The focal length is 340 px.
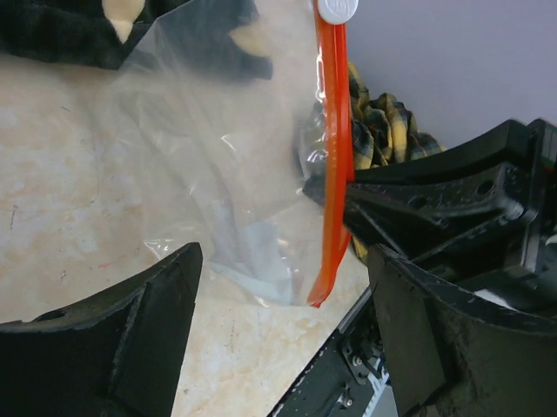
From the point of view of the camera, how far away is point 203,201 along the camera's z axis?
0.371 meters

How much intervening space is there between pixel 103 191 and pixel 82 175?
2.1cm

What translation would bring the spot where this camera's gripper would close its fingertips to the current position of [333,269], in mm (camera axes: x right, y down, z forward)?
(32, 20, 72)

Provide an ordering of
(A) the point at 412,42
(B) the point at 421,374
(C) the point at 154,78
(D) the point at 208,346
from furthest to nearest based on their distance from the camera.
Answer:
1. (A) the point at 412,42
2. (C) the point at 154,78
3. (D) the point at 208,346
4. (B) the point at 421,374

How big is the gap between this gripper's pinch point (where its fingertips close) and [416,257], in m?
0.084

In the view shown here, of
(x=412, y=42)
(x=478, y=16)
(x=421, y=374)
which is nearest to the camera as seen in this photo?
(x=421, y=374)

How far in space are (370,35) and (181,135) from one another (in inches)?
19.19

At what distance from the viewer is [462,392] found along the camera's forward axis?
7.2 centimetres

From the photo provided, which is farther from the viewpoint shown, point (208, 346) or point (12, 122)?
point (208, 346)

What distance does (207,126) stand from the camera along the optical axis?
0.400 m

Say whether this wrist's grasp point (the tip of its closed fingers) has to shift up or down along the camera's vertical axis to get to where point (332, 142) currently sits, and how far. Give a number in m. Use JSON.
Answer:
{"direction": "up", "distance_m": 0.051}

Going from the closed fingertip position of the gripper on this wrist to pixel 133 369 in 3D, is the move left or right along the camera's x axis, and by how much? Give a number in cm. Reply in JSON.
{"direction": "left", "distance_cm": 3.9}

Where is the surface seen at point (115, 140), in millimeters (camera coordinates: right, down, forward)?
(-158, -65, 319)

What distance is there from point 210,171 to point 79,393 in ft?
1.095

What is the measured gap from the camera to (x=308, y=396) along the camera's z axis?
40.5 cm

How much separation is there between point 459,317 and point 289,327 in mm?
365

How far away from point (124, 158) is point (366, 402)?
17.37 inches

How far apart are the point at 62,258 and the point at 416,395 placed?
27.3 cm

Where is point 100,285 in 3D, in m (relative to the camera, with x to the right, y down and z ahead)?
(-0.152, 0.064, 0.281)

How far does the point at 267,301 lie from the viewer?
1.313 ft

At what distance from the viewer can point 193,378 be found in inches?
12.47

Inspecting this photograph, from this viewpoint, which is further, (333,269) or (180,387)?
(180,387)

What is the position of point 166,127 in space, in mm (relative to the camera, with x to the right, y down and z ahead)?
(-124, -87, 361)

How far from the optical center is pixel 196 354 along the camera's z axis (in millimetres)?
324

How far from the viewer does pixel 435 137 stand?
2.189 ft

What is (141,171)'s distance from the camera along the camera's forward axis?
0.330 meters

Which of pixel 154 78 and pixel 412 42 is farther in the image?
pixel 412 42
